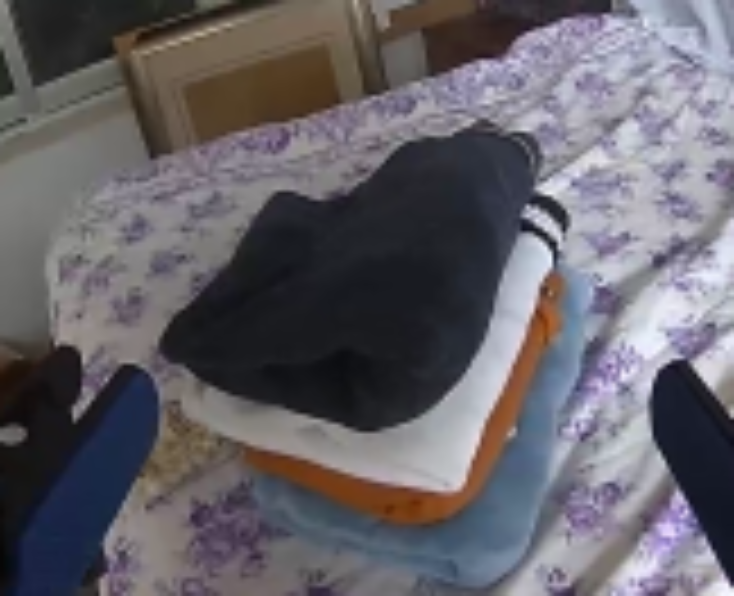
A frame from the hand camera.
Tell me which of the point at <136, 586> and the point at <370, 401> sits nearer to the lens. The point at <370, 401>
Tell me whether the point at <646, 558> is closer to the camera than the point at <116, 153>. Yes
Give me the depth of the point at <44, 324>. Around 1.64 m
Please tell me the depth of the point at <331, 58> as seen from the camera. Around 1.51 m
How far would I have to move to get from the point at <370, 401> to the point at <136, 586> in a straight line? Around 0.25 m
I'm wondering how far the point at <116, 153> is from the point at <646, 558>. Around 1.53 m
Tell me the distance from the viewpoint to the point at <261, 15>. Around 1.39 m
